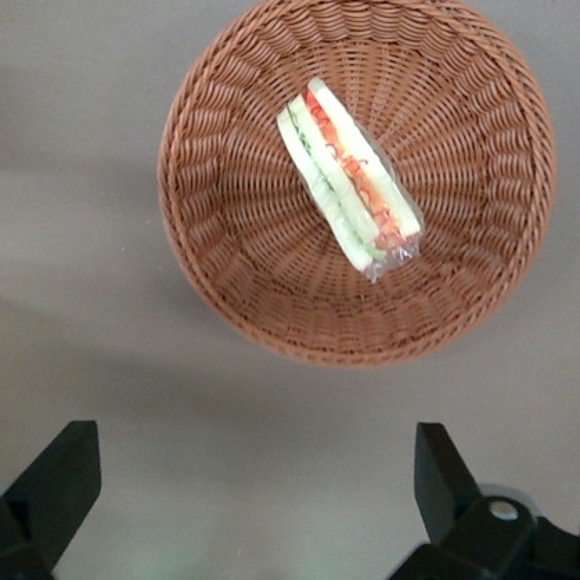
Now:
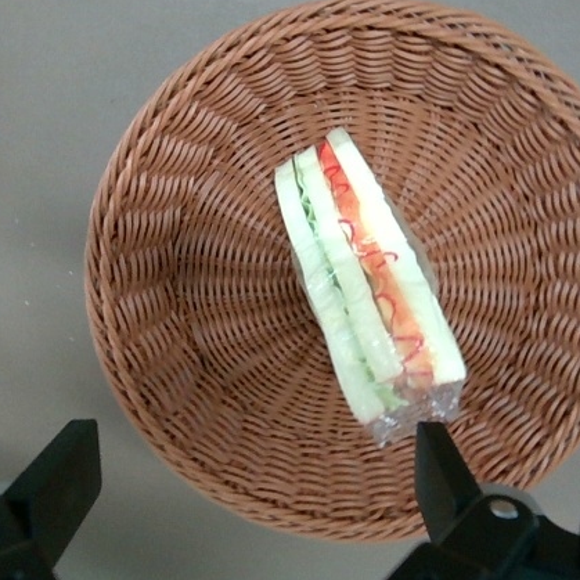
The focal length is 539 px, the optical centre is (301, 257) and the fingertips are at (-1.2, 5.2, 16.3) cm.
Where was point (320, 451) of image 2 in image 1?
[351, 312]
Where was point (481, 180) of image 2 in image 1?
[427, 92]
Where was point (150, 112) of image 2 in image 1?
[182, 96]
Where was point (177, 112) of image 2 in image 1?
[201, 92]
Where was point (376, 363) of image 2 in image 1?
[362, 232]
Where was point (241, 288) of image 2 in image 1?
[271, 207]
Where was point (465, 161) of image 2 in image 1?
[414, 80]
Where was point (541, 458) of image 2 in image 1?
[502, 284]
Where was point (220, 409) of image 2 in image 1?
[274, 295]
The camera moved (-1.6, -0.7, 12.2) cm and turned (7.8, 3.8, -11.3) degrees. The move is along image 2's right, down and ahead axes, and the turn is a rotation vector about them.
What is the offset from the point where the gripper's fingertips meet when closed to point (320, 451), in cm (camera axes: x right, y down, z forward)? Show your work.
Match in image 1: (351, 312)
Lens distortion: small
With the camera's turn undone = (351, 312) rotated by (-7.8, -3.8, 11.3) degrees = (297, 392)
Shift in y = 392 - 451 = -59 px
Pixels from centre = 392 - 257 = 135 px
Depth = (focal length * move down - pixels from centre * move ahead) / shift = (539 * (-0.7) - 135 * 12.2) / (-59) = (-377.3 - 1647) / (-59) = -2024.3 / (-59) = 34.3 cm
Right of the camera = (x - centre x) * depth / focal length = (320 - 301) * 34.3 / 539 = 1.2 cm
Down from the camera = (y - centre y) * depth / focal length = (451 - 257) * 34.3 / 539 = 12.3 cm
Offset = (right, down, depth) - fingertips = (1.2, 12.3, 34.3) - (-1.2, 5.2, 16.3) = (2.4, 7.1, 18.0) cm
Is that point where the fingertips would close? no
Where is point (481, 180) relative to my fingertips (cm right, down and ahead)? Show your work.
Match in image 1: (427, 92)
Lens distortion: small
With the camera's turn undone = (427, 92) rotated by (-7.8, -3.8, 11.3) degrees = (408, 194)
Shift in x = 408 - 481 = -73 px
Pixels from centre = 408 - 301 = 107 px
Depth = (focal length * move right - pixels from centre * move ahead) / shift = (539 * (-1.6) - 107 * 12.2) / (-73) = (-862.4 - 1305.4) / (-73) = -2167.8 / (-73) = 29.7 cm
Right of the camera = (x - centre x) * depth / focal length = (481 - 301) * 29.7 / 539 = 9.9 cm
Down from the camera = (y - centre y) * depth / focal length = (180 - 257) * 29.7 / 539 = -4.2 cm
Offset = (right, down, depth) - fingertips = (9.9, -4.2, 29.7) - (-1.2, 5.2, 16.3) = (11.1, -9.4, 13.4) cm
Is that point where the fingertips would close? no
